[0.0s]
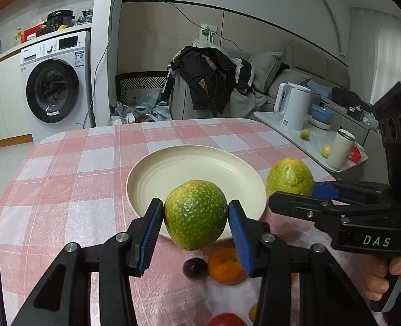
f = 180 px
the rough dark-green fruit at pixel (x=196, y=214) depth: 112 millimetres
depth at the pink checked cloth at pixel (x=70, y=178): 255 millimetres
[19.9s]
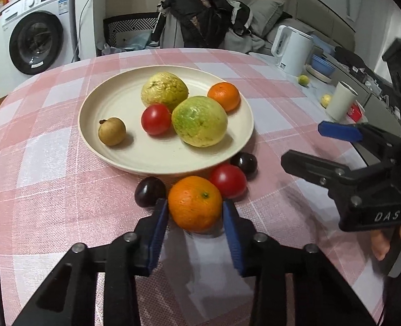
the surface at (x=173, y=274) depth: 108 millimetres
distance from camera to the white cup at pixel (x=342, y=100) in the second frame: 412 millimetres
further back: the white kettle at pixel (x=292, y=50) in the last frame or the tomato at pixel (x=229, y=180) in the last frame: the white kettle
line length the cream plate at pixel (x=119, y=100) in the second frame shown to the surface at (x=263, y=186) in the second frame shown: 204 millimetres
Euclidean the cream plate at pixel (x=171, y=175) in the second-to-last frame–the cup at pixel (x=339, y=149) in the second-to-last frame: 589 millimetres
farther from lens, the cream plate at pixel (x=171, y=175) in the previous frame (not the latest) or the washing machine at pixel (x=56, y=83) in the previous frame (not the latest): the washing machine
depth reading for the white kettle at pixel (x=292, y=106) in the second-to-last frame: 753 millimetres
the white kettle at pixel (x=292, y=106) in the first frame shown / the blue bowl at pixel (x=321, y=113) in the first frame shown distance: 357 millimetres
